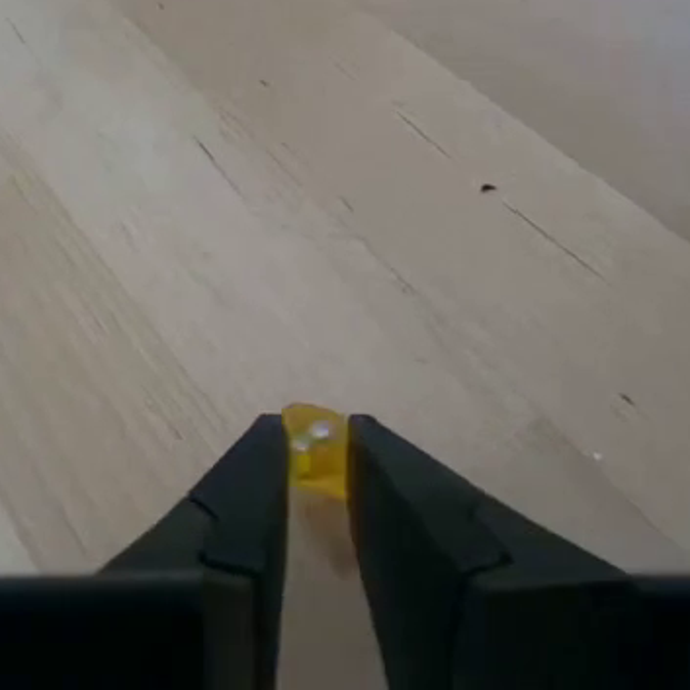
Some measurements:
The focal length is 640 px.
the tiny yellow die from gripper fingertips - 0.005 metres.
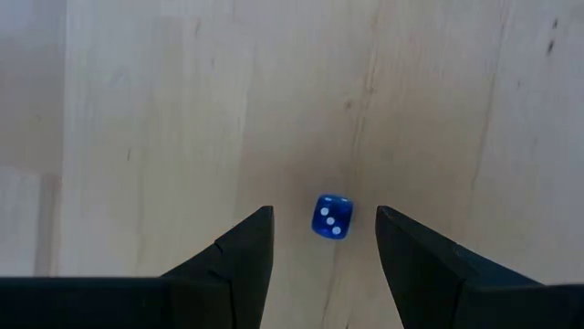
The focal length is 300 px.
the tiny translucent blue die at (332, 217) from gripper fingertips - 0.013 metres.
